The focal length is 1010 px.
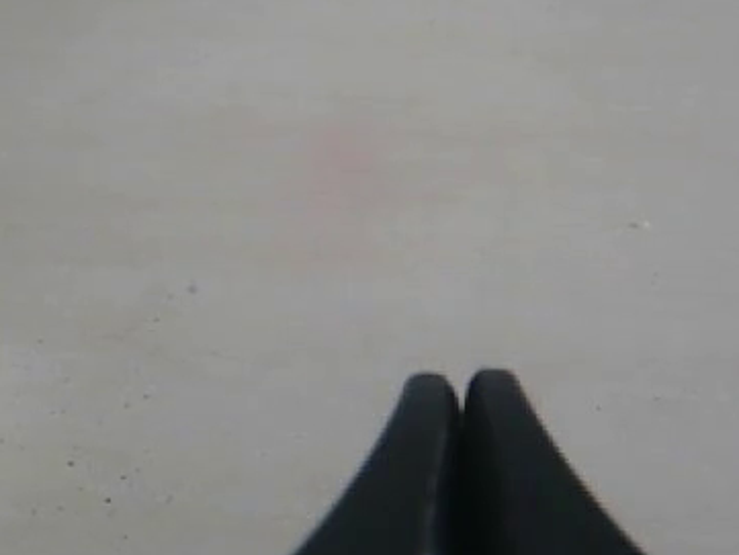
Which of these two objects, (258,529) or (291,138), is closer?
(258,529)

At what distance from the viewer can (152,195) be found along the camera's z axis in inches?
17.13

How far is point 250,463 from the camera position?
0.327 meters

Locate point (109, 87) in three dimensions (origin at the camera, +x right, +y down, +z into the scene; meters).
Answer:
(-0.127, -0.094, 0.505)

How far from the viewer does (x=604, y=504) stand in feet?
1.009

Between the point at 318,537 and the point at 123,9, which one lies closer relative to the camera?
the point at 318,537

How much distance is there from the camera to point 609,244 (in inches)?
15.58

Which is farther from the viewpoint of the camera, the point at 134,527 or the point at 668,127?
the point at 668,127

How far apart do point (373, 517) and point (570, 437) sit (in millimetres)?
251

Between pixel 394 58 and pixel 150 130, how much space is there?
129 mm

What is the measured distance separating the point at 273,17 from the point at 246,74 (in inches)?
2.49

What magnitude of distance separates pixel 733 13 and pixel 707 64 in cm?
6.4

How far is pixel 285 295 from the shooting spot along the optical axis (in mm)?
384

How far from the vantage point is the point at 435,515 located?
87mm

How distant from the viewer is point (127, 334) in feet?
1.227

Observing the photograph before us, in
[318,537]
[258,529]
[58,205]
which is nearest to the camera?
[318,537]

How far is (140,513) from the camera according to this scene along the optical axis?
0.317m

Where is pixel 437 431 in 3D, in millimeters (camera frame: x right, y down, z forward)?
(7, 15, 101)

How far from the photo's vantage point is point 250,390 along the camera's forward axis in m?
0.351

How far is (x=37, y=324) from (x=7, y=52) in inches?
8.50

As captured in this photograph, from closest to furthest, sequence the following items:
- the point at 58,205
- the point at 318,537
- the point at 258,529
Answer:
the point at 318,537 < the point at 258,529 < the point at 58,205

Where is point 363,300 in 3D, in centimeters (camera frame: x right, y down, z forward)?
(-0.2, 0.8, 38.0)

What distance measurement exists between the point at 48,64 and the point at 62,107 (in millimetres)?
46
